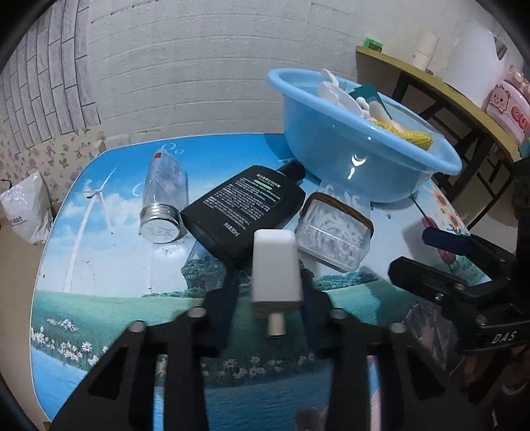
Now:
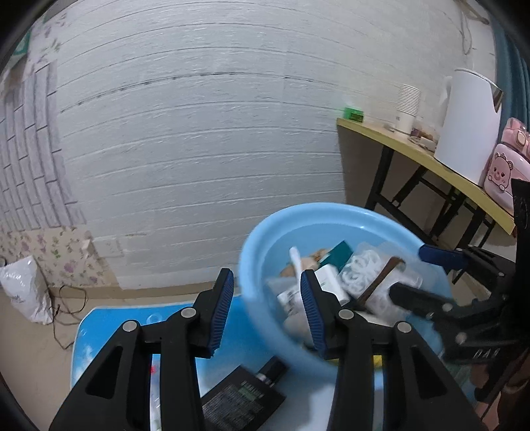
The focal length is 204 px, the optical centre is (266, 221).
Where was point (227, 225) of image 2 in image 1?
[242, 125]
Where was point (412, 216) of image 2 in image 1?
hidden
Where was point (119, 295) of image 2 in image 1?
hidden
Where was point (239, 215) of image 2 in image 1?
[255, 116]
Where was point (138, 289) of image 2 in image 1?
hidden
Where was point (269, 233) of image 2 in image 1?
[295, 77]
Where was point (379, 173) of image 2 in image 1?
hidden
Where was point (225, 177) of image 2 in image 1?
[247, 78]
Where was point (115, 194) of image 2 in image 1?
[136, 91]
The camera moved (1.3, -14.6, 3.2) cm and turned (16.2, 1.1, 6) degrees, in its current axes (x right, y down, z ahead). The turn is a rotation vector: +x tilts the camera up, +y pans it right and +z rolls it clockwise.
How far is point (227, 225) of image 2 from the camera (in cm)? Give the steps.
Same point in image 1: (242, 125)
Lens distortion: too large to triangulate
Depth by eye ≈ 69.6 cm
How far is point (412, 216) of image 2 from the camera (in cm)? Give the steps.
Same point in image 1: hidden, so can't triangulate
Depth by eye ≈ 56.5 cm
